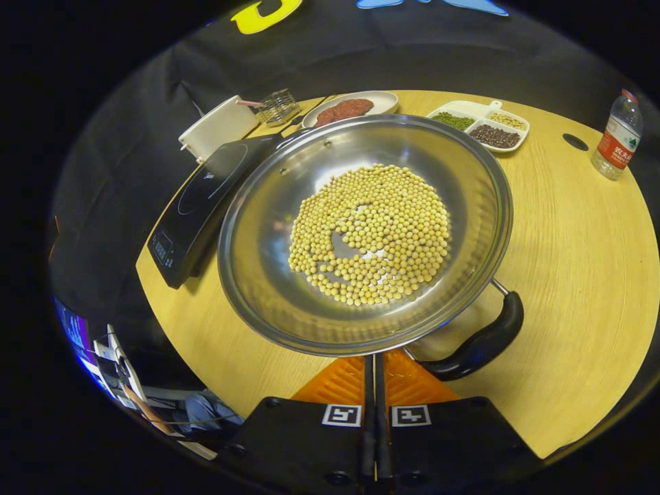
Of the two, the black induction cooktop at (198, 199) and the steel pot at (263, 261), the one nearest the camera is the steel pot.
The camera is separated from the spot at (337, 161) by 230 mm.
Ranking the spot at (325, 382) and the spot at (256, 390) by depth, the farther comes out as the spot at (256, 390).
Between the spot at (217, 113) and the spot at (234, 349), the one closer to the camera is the spot at (234, 349).
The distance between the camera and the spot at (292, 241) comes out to 224 mm.
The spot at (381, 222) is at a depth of 194 mm.
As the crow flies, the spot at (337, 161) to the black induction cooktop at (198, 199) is 290 mm.
